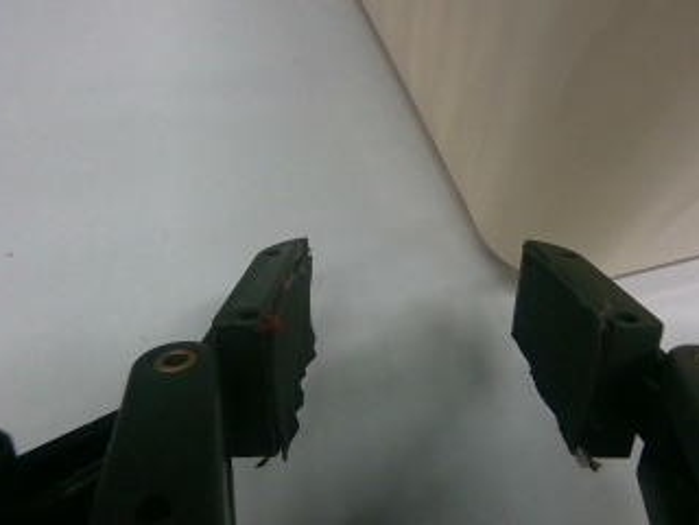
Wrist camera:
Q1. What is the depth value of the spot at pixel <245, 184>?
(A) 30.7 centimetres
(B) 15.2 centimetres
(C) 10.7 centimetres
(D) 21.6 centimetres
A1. (B)

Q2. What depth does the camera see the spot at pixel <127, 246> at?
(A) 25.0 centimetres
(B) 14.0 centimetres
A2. (B)

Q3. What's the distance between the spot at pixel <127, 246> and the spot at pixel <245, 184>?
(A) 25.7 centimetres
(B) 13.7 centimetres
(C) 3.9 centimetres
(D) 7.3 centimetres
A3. (C)

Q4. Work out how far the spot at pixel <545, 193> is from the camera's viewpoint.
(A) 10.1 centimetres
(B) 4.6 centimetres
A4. (A)

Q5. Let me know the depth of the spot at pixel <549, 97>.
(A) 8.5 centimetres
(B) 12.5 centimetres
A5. (A)

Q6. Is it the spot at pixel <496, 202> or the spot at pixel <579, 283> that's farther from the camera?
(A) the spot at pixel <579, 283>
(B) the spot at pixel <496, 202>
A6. (B)

